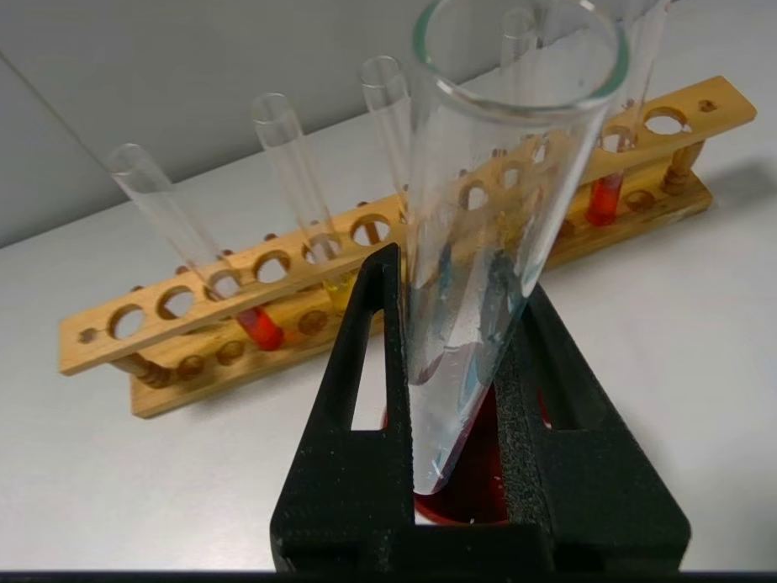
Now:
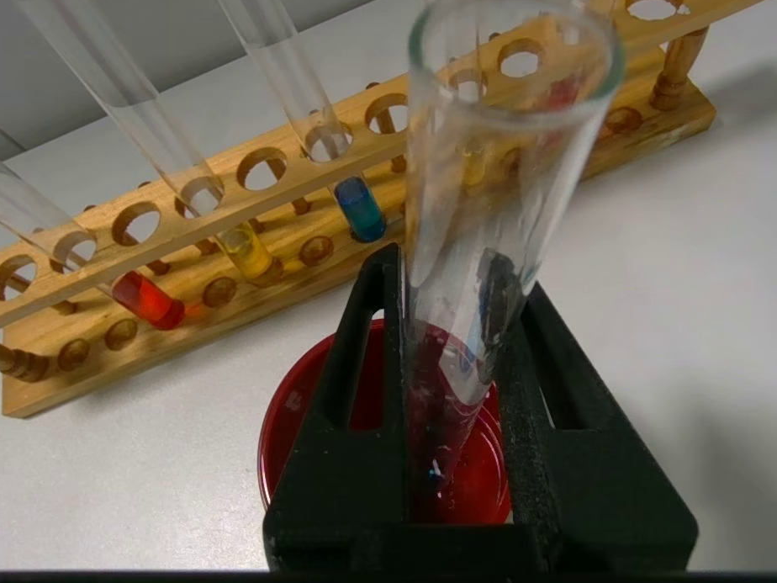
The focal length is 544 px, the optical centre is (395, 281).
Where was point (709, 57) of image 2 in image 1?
[708, 152]
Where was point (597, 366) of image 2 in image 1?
[618, 393]
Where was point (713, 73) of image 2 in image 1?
[710, 168]
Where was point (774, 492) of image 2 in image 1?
[755, 494]
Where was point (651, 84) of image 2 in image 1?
[661, 173]
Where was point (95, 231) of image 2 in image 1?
[240, 270]
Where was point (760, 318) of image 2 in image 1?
[746, 360]
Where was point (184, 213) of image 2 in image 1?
[307, 260]
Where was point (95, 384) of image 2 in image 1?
[207, 392]
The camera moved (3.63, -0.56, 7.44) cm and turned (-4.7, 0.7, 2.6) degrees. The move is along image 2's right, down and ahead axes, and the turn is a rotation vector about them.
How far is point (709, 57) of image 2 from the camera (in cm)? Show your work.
Match in image 1: (708, 152)
Lens distortion: small
Without the rotation = (708, 152) rotated by (4.7, -0.7, -2.6) degrees = (699, 91)
Disparity in y = 91 − 57 = 34 px
Pixels from centre = 91 − 281 = -190 px
Depth = (focal length × move down − pixels from centre × move ahead) ÷ disparity = (544 × (-0.56) − (-190) × 7.44) ÷ 34 = (-304.64 − (-1413.6)) ÷ 34 = 1108.96 ÷ 34 = 32.6 cm
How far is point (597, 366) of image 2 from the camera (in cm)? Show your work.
Match in image 1: (618, 393)
Lens distortion: small
Without the rotation = (618, 393) rotated by (4.7, -0.7, -2.6) degrees = (611, 337)
Disparity in y = 337 − 366 = -29 px
Pixels from centre = 337 − 281 = 56 px
Depth = (focal length × move down − pixels from centre × move ahead) ÷ disparity = (544 × (-0.56) − 56 × 7.44) ÷ (-29) = (-304.64 − 416.64) ÷ (-29) = -721.28 ÷ (-29) = 24.9 cm
